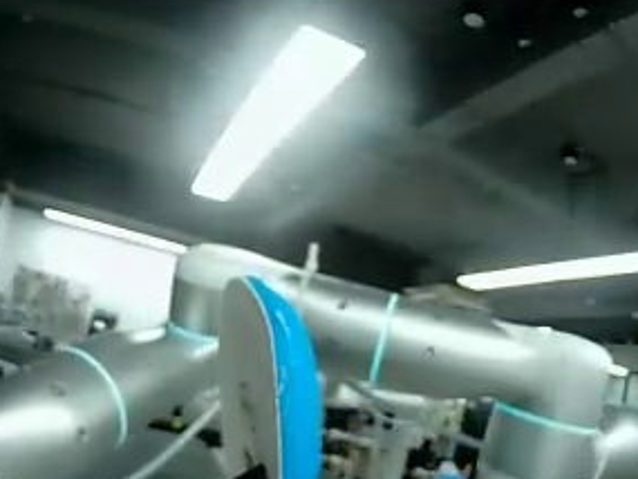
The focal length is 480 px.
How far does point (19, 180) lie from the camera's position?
170.00 inches

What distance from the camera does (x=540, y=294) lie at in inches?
192.31

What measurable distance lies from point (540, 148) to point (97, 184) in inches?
161.39

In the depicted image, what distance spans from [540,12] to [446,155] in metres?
1.368

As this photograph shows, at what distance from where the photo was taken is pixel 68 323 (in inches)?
172.21

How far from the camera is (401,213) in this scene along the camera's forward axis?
4.095m

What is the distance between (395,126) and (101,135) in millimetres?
2441

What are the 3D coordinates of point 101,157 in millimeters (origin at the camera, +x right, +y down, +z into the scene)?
(-2007, -817, 4078)

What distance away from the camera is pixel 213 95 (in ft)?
10.114

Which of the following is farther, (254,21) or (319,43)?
(254,21)

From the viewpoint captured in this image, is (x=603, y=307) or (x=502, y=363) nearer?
(x=502, y=363)

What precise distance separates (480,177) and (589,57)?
1.630m

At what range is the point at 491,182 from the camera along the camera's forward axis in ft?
11.007

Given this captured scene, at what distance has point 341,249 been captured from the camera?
509.6cm

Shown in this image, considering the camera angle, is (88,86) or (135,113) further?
(135,113)

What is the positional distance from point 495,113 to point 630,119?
919 millimetres

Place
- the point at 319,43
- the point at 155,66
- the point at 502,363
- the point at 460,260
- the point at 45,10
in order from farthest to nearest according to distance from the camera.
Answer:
1. the point at 460,260
2. the point at 155,66
3. the point at 45,10
4. the point at 319,43
5. the point at 502,363

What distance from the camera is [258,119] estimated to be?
2.297 metres

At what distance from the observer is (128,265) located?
15.974ft

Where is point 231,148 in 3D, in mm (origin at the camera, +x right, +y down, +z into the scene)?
(-481, -516, 2602)

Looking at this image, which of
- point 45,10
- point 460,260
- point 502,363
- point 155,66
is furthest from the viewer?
point 460,260

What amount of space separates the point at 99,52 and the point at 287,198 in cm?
209.1

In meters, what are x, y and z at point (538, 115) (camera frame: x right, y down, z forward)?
(1.305, -0.771, 2.555)
